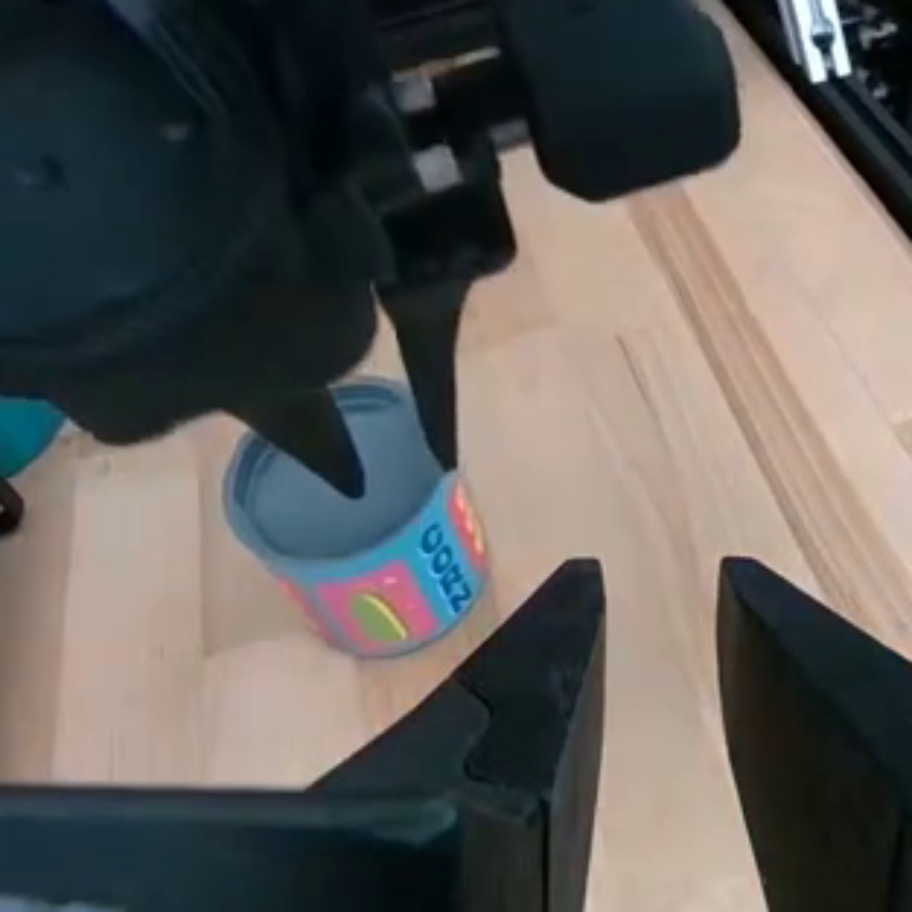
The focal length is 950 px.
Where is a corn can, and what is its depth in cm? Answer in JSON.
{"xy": [368, 528], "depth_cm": 26.6}
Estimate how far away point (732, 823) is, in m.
0.247
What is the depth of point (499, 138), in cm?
19.8
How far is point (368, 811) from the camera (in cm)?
3.5
